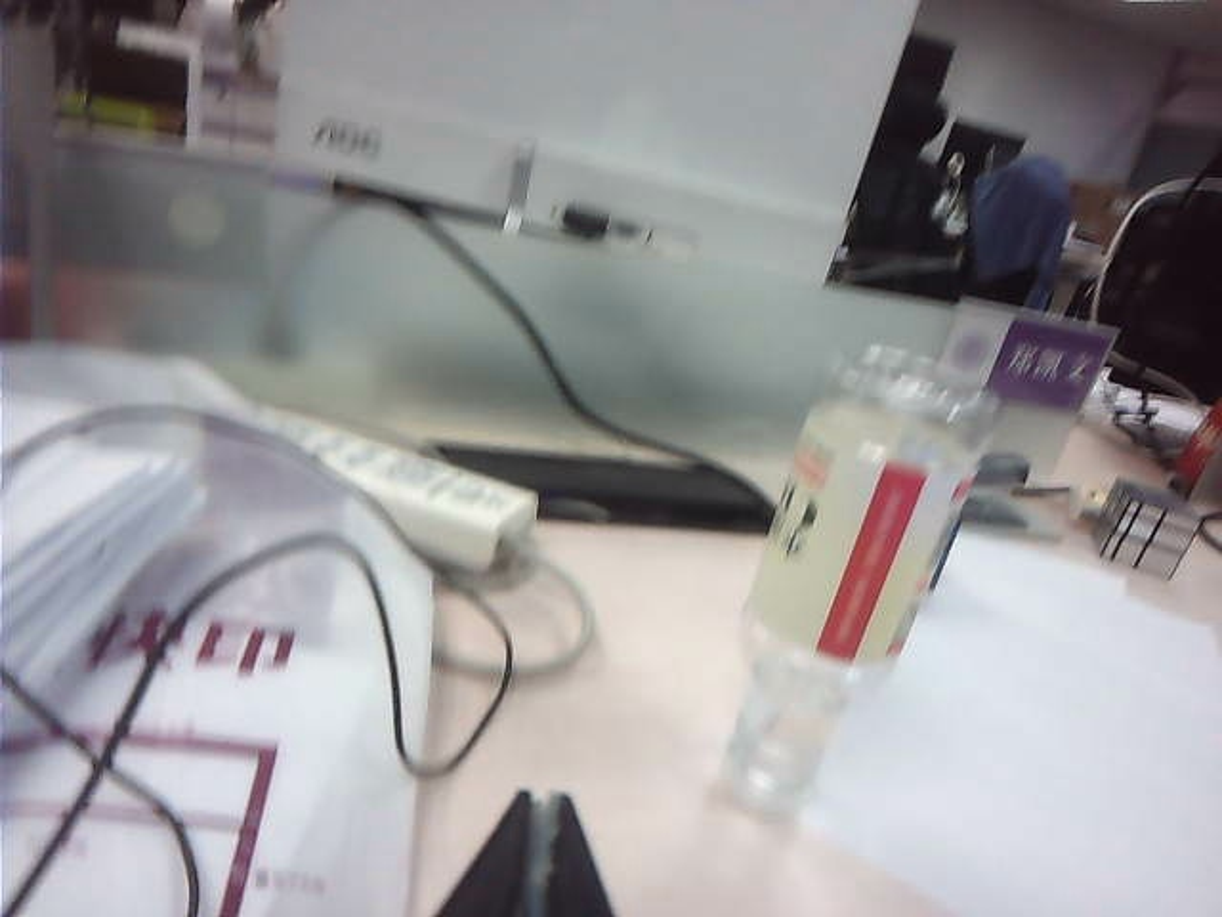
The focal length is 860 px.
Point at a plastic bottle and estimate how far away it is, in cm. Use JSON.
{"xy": [888, 449], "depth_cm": 29.7}
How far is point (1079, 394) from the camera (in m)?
0.830
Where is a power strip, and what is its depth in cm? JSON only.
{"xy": [455, 514], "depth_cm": 46.6}
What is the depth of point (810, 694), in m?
0.340
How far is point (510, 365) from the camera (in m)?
0.677
